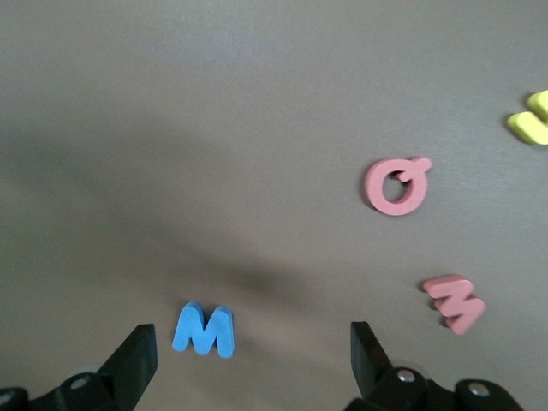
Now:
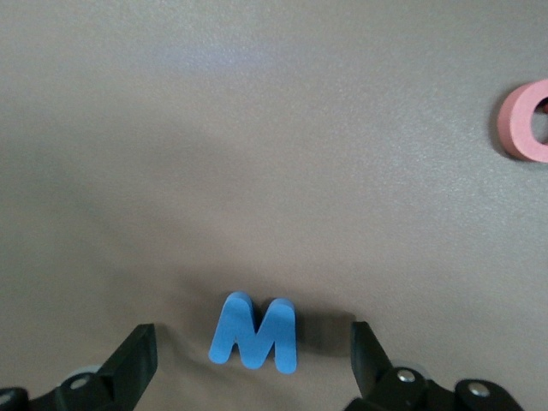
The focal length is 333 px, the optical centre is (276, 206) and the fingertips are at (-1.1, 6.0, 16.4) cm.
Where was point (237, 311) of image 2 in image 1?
[191, 315]
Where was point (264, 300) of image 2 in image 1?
[211, 307]
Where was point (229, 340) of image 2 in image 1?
[185, 335]
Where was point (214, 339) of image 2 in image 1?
[176, 334]
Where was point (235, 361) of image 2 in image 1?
[190, 350]
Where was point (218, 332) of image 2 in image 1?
[178, 330]
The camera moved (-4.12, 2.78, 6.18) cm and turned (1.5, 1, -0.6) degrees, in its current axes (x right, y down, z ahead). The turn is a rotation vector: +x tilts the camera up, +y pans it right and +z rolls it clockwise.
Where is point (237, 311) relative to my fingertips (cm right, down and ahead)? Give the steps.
Same point in image 1: (191, 315)
Lens distortion: small
Without the rotation = (191, 315) rotated by (-1.5, -1, 0.6) degrees = (183, 324)
Disparity in x = 183 − 237 = -54 px
Pixels from centre = 183 − 276 = -93 px
Depth = (focal length × move right − pixels from centre × move ahead) / disparity = (333 × (-4.12) − (-93) × 6.18) / (-54) = (-1371.96 − (-574.74)) / (-54) = -797.22 / (-54) = 14.8 cm
Right of the camera = (x − centre x) × depth / focal length = (237 − 276) × 14.8 / 333 = -1.7 cm
Down from the camera = (y − centre y) × depth / focal length = (311 − 206) × 14.8 / 333 = 4.7 cm
Offset = (right, down, depth) − fingertips = (-1.7, 4.7, 14.8) − (-1.1, 6.0, 16.4) = (-0.6, -1.3, -1.6) cm
Between the fingers? maybe
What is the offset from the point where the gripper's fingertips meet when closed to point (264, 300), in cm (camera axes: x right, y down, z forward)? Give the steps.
Same point in image 1: (211, 307)
Lens distortion: small
Without the rotation = (211, 307) rotated by (-1.5, -1, 0.6) degrees = (203, 316)
Disparity in x = 203 − 264 = -61 px
Pixels from centre = 203 − 276 = -73 px
Depth = (focal length × move right − pixels from centre × move ahead) / disparity = (333 × (-4.12) − (-73) × 6.18) / (-61) = (-1371.96 − (-451.14)) / (-61) = -920.82 / (-61) = 15.1 cm
Right of the camera = (x − centre x) × depth / focal length = (264 − 276) × 15.1 / 333 = -0.5 cm
Down from the camera = (y − centre y) × depth / focal length = (300 − 206) × 15.1 / 333 = 4.3 cm
Offset = (right, down, depth) − fingertips = (-0.5, 4.3, 15.1) − (-1.1, 6.0, 16.4) = (0.6, -1.7, -1.3) cm
Between the fingers? no
